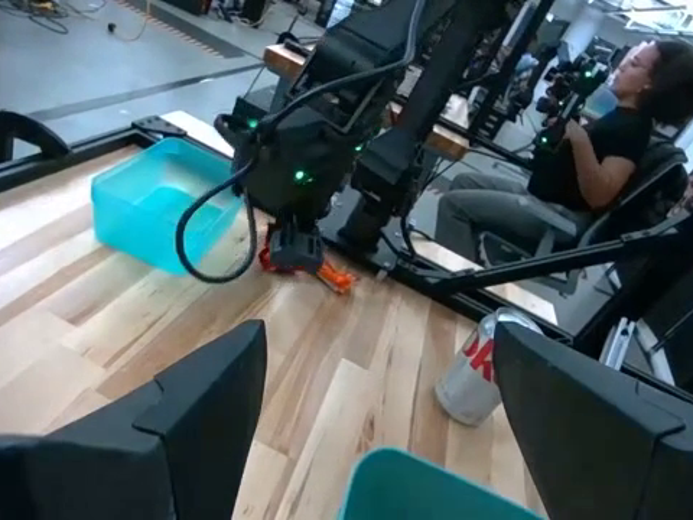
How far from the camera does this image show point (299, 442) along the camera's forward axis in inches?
15.93

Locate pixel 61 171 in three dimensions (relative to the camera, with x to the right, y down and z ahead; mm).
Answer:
(-353, -110, 572)

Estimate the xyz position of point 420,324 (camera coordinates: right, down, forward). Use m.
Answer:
(0.099, 0.086, 0.628)

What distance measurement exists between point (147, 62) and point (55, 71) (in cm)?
86.6

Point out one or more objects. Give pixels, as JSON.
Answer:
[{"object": "person", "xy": [599, 130]}]

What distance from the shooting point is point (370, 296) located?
63.0cm

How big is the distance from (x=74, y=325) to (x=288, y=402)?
20.1 cm

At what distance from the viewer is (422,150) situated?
2.016 ft

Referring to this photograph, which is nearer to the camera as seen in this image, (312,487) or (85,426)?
(85,426)

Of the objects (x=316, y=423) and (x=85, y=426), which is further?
(x=316, y=423)

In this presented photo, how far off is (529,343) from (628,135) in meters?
2.064

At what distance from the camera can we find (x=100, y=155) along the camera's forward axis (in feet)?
2.071

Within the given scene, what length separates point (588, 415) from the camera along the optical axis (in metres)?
0.073

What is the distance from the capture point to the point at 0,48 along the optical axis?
2794mm

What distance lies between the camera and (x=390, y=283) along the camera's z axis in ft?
2.228

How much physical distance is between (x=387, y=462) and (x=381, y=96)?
29.7cm

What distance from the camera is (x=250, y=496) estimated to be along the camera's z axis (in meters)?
0.350

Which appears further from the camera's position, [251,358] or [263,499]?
[263,499]
